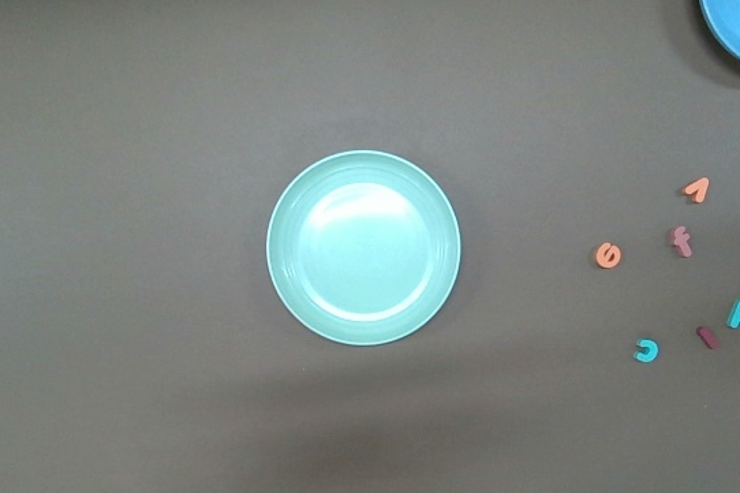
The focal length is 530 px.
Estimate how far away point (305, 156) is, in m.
0.55
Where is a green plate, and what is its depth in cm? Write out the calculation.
Pixel: (363, 246)
Endpoints: (363, 150), (363, 346)
Apparent size = 346 - 150 = 196 px
Real size ≈ 19.8 cm
Depth = focal length * real size / apparent size = 530 * 19.8 / 196 = 53.5 cm
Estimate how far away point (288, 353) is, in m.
0.57
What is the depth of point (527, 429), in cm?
58.5
